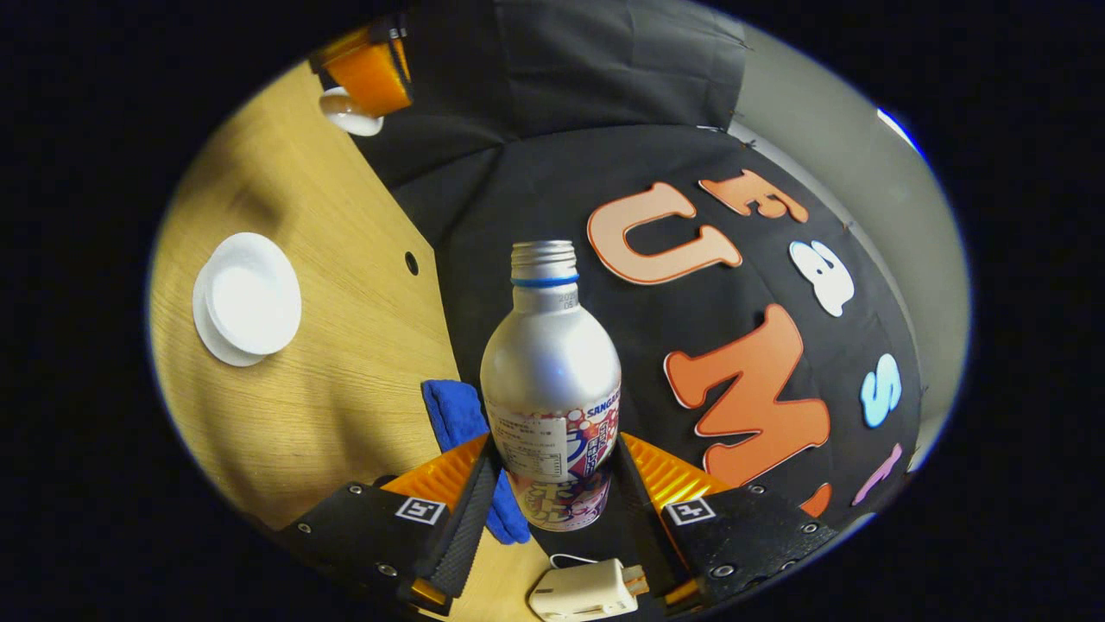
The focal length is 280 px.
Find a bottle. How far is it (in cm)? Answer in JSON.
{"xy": [550, 370], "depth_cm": 9.2}
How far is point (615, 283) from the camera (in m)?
0.452
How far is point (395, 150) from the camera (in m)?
0.529
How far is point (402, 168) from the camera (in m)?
0.551
